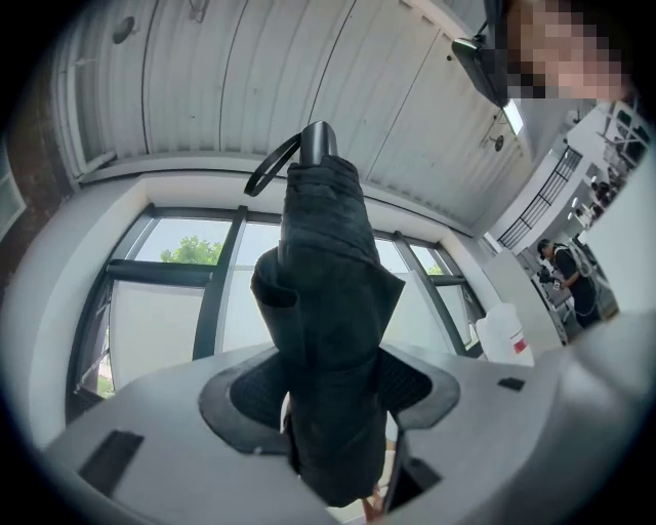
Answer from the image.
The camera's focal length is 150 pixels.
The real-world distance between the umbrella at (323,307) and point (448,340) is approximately 59.0 inches.
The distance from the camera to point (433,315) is 45.5 inches.
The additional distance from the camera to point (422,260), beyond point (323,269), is 65.2 inches.
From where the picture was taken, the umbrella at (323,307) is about 2.6 inches away.
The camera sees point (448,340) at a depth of 39.7 inches.
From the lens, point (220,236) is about 40.5 inches away.
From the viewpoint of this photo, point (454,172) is 56.7 inches away.
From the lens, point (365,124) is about 40.5 inches away.
